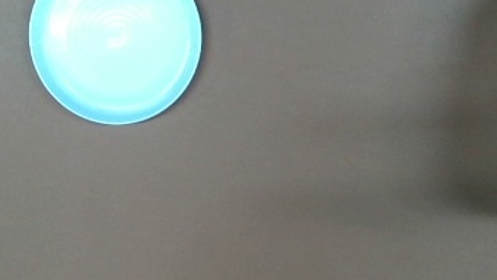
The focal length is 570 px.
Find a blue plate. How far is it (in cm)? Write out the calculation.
Pixel: (115, 26)
Edges: (29, 36), (200, 36)
Size in pixels = 200 − 29 = 171 px
Physical size ≈ 18.4 cm
Depth = focal length × physical size ÷ size in pixels = 570 × 18.4 ÷ 171 = 61.3 cm
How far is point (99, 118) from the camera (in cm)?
62.2
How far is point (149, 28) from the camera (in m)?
0.611
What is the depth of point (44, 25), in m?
0.610
